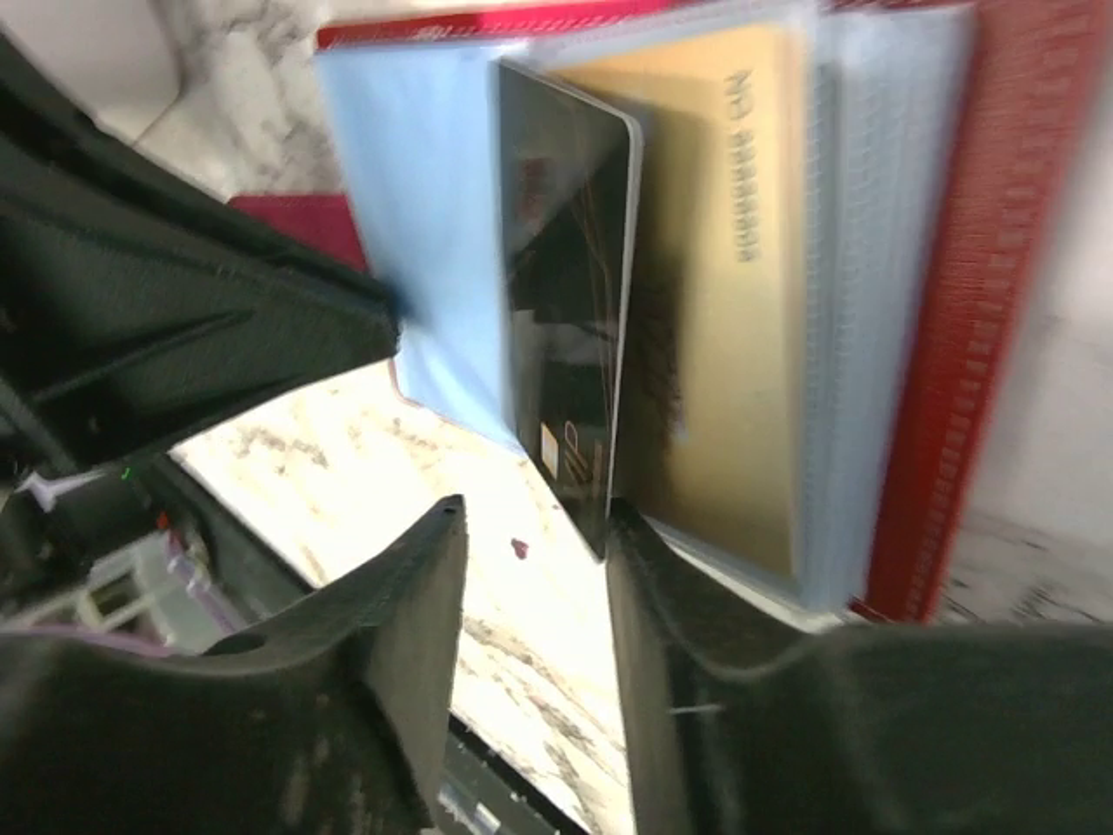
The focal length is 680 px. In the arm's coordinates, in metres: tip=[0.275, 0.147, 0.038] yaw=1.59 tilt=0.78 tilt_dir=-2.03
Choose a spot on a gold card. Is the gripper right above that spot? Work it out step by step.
Gold card: at (713, 374)
Spot straight below the gripper: (552, 500)
Offset right in the image ≈ 0.036 m
Offset up in the image ≈ 0.042 m
Image right, in the arm's axes = (cos(yaw), sin(yaw)) = (cos(1.59), sin(1.59)) = (-0.019, 1.000)
Image up, in the arm's axes = (-sin(yaw), cos(yaw)) = (-1.000, -0.019)
Move = offset right × image right + offset up × image up = 0.036 × (-0.019, 1.000) + 0.042 × (-1.000, -0.019) = (-0.043, 0.035) m
New position = tip + move = (0.275, 0.147) + (-0.043, 0.035) = (0.232, 0.182) m
Length of the move = √((-0.043)² + 0.035²) = 0.055 m
Lined up (within 0.02 m)? 0.055 ≥ 0.02, so no
